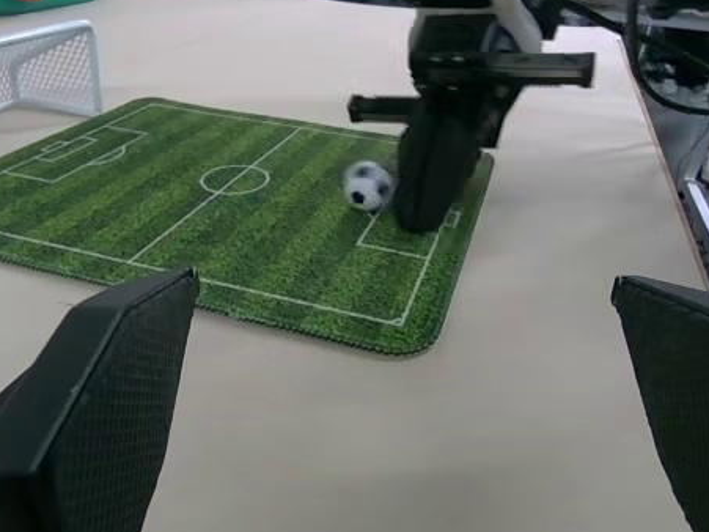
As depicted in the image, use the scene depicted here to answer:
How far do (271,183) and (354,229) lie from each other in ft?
0.199

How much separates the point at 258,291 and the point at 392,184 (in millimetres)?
100

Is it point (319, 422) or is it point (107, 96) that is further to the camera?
point (107, 96)

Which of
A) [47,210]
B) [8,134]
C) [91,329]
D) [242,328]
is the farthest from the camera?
[8,134]

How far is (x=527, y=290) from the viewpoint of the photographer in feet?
0.773

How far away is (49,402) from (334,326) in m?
0.146

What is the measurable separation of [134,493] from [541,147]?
34.8 centimetres

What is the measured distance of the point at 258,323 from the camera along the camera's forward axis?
0.683 feet

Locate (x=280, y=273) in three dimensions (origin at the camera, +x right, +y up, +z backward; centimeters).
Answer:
(-2.8, -0.3, -23.3)

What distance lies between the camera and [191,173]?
0.308 meters

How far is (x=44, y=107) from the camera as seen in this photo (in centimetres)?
38.8

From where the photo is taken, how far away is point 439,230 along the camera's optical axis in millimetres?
270

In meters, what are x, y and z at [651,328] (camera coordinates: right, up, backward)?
(0.044, -0.009, -0.090)

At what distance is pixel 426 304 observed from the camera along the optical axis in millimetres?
220

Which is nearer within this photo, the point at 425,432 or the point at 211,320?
the point at 425,432

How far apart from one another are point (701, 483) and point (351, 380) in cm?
12.0

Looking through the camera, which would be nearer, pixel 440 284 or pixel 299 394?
pixel 299 394

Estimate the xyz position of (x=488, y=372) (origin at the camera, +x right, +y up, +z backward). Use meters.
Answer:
(0.042, -0.033, -0.194)

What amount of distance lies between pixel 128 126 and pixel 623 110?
1.149 ft

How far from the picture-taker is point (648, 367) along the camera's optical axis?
9.0cm

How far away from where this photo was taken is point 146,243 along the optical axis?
0.247m

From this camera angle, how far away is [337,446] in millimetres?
164

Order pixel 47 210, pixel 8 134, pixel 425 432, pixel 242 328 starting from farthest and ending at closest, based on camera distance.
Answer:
pixel 8 134, pixel 47 210, pixel 242 328, pixel 425 432
